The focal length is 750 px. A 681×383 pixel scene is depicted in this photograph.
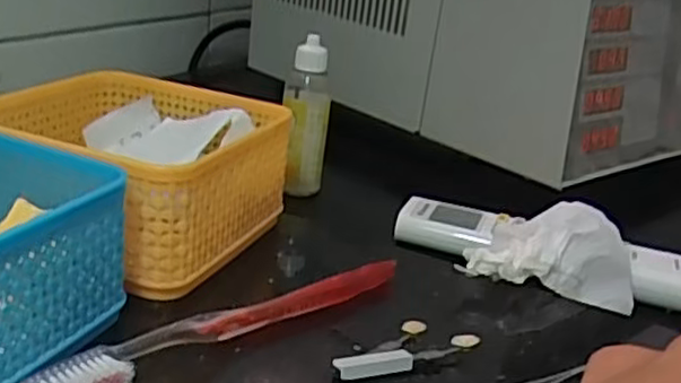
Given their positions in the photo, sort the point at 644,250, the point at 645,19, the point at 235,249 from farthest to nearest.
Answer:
the point at 645,19
the point at 644,250
the point at 235,249

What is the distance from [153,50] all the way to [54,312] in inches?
21.85

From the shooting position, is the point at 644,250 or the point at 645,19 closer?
the point at 644,250

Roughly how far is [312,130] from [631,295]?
0.222 metres

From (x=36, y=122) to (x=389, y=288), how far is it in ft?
0.679

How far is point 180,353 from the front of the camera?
29.2 centimetres

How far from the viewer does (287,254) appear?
21.68 inches

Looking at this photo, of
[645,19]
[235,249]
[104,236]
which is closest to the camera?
[104,236]

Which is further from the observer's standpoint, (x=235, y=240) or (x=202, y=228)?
(x=235, y=240)

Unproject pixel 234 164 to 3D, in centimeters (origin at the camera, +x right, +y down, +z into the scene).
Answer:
(-5.0, -1.3, 35.1)

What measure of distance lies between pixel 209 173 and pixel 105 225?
6.0 cm

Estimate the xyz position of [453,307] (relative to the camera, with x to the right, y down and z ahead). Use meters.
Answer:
(0.056, 0.058, 0.374)

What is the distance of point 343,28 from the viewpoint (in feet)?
2.106

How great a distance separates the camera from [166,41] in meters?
0.773

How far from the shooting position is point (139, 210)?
317 millimetres

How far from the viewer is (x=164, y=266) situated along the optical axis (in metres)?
0.324

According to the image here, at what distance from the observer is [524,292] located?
1.270 feet

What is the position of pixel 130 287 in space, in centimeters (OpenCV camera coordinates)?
(-9.4, 4.3, 33.0)

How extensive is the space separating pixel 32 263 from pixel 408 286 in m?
0.186

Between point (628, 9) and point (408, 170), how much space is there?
0.204 m

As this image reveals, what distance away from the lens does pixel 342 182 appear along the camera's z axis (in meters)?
0.661

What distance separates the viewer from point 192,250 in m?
0.333

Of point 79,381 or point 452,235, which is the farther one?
point 452,235
